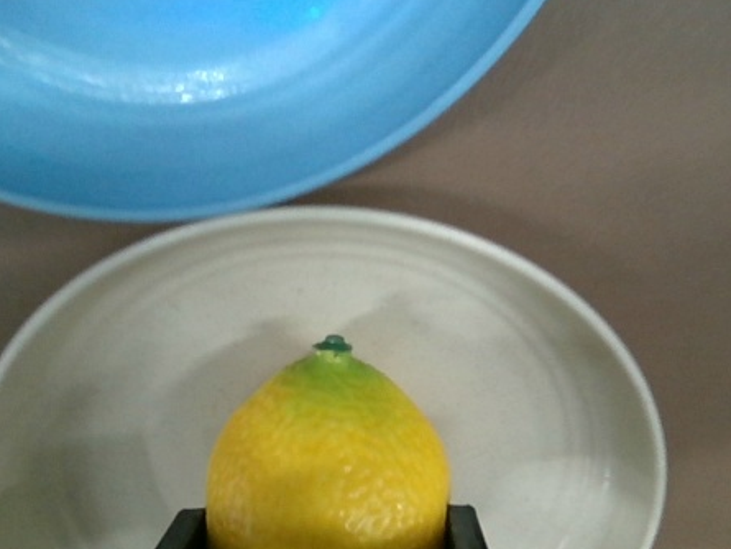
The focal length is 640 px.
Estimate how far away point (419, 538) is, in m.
0.139
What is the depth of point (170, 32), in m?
0.138
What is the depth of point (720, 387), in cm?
19.3
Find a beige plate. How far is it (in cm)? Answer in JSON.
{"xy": [546, 380], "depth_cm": 17.5}
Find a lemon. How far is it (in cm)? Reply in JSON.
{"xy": [329, 497], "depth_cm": 13.4}
